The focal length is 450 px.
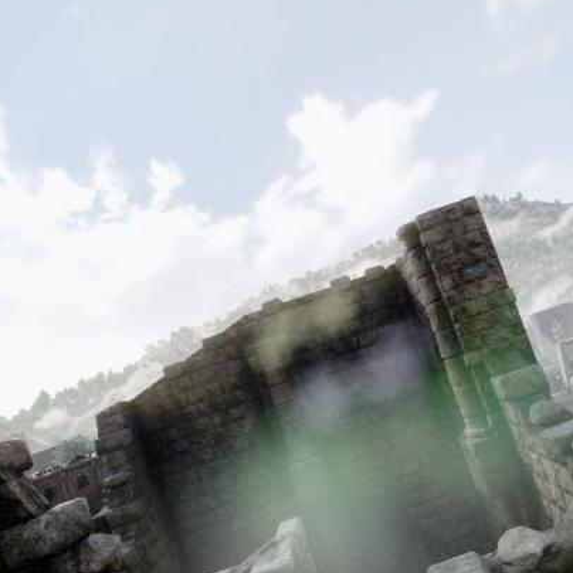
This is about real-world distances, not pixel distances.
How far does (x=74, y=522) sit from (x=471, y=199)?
8839mm

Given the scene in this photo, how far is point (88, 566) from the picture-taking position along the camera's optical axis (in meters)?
4.81

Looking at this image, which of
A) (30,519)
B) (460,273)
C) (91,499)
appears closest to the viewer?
(30,519)

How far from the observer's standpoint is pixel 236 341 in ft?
47.5

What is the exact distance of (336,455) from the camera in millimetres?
13650

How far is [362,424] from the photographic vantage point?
13705mm

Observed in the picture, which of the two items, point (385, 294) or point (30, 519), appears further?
point (385, 294)

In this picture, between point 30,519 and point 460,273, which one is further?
point 460,273

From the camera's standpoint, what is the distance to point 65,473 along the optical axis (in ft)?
119

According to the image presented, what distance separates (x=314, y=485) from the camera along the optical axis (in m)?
12.8

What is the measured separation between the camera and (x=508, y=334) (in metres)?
8.87

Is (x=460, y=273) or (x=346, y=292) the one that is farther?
(x=346, y=292)

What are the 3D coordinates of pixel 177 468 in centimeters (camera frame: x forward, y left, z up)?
(1403, 341, -575)

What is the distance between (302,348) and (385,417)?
3.40 metres

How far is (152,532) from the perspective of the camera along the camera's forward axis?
12440mm

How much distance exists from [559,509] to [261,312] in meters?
9.74

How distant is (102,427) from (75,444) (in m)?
50.7

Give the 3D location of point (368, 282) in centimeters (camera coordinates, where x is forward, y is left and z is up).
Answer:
(1437, -261, 9)

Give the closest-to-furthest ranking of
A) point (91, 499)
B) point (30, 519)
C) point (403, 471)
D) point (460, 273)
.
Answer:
point (30, 519) → point (460, 273) → point (403, 471) → point (91, 499)

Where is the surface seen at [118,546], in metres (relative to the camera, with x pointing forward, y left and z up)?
(5.14, 1.97, -3.04)

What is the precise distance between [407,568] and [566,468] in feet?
29.9

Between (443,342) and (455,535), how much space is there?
301 inches

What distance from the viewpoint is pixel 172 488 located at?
13955 millimetres
